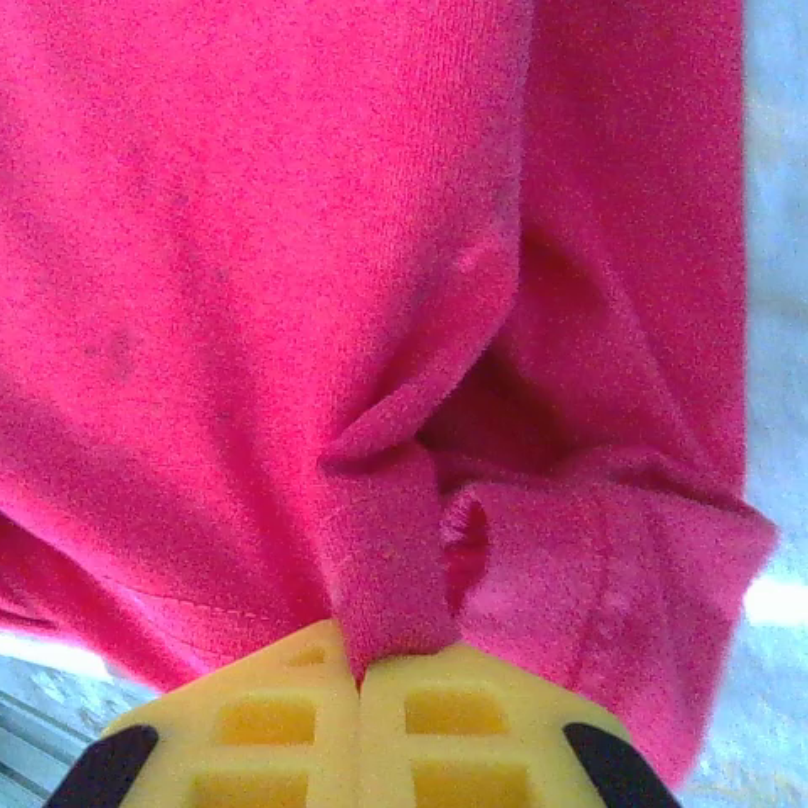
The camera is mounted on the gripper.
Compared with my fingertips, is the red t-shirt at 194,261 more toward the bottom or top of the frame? top
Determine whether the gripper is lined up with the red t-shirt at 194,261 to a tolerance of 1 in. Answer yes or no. no
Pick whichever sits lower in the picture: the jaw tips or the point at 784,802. the point at 784,802
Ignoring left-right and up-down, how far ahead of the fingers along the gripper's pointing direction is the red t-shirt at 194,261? 10.3 cm
